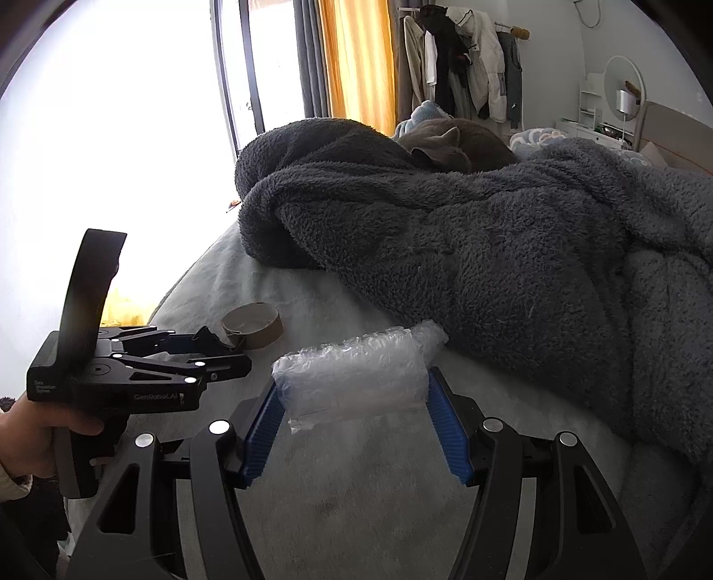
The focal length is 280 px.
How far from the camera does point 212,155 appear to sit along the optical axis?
5.438 ft

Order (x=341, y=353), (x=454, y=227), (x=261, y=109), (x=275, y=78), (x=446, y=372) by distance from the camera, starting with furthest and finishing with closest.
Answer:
(x=261, y=109)
(x=275, y=78)
(x=454, y=227)
(x=446, y=372)
(x=341, y=353)

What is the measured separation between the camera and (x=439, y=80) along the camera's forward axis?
1.145 m

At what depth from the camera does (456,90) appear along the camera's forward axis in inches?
48.02

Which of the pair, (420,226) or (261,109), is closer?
(420,226)

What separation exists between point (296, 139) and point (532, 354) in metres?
0.350

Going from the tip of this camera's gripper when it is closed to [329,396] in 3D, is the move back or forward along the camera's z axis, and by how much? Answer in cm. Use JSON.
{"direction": "back", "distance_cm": 2.5}

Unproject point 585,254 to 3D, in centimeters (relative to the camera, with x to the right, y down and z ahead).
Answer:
(19.4, -3.9, 16.9)

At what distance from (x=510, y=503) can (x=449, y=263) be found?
189 millimetres

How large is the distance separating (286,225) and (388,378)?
204 millimetres

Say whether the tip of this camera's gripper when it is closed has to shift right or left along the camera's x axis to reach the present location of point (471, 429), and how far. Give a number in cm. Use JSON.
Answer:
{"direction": "right", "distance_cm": 3.5}

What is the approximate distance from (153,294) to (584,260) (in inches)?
62.35

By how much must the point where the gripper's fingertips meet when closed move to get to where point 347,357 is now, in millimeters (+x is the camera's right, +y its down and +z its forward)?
(-5, -13, -19)

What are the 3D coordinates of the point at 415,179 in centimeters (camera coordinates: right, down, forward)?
(6.6, -13.5, 27.9)

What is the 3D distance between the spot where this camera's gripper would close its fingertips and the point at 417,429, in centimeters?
7.2

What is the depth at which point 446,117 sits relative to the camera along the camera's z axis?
1.586ft

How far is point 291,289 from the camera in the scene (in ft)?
0.985

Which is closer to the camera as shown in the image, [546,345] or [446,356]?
[546,345]

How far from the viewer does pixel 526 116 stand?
137.8 centimetres

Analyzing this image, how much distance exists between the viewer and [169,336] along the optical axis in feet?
0.659

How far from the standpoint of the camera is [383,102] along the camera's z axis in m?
1.479

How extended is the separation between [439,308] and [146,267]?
150.0 centimetres

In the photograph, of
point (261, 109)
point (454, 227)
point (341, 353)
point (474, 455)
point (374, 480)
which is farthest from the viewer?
point (261, 109)

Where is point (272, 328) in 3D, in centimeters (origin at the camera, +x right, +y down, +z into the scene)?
(-7.2, 2.3, 22.7)

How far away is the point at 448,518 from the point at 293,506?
0.297 ft

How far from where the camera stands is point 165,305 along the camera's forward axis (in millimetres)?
299

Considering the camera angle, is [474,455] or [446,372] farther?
[446,372]
